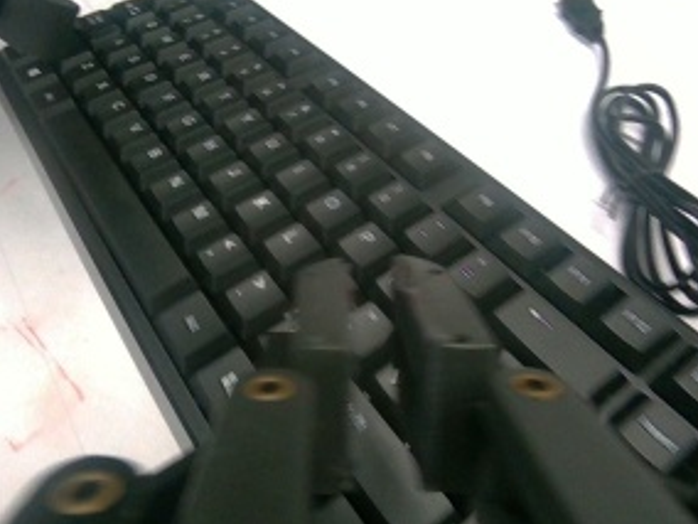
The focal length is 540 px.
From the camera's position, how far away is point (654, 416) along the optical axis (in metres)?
0.132

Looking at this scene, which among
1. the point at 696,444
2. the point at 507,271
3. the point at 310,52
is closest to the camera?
the point at 696,444

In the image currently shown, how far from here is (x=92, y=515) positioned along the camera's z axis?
0.172 ft

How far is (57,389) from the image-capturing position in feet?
0.520

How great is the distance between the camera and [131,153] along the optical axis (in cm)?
19.8

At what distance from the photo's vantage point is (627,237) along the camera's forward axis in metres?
0.196

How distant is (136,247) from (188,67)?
0.100m

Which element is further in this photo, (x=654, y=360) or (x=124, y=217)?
(x=124, y=217)

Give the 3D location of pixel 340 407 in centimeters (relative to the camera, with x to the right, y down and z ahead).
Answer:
(-0.1, 2.1, 7.7)

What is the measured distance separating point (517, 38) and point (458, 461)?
0.259 m

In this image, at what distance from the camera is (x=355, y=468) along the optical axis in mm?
127

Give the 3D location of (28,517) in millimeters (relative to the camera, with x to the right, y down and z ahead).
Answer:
(-32, 26, 52)

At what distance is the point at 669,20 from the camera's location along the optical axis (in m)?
0.293

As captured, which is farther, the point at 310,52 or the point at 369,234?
the point at 310,52

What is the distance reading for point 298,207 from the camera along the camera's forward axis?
7.12 inches

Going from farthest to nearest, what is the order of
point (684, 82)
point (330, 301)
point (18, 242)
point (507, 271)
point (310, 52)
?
point (684, 82)
point (310, 52)
point (18, 242)
point (507, 271)
point (330, 301)

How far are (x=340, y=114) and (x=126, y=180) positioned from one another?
8.4cm

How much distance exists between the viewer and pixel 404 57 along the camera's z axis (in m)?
0.270

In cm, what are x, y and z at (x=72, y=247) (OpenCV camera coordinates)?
(-10.4, -0.6, 19.4)

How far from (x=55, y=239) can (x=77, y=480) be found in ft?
0.543

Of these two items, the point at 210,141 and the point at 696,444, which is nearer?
the point at 696,444

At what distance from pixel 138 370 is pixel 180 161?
0.266 ft

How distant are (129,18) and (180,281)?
0.560 ft
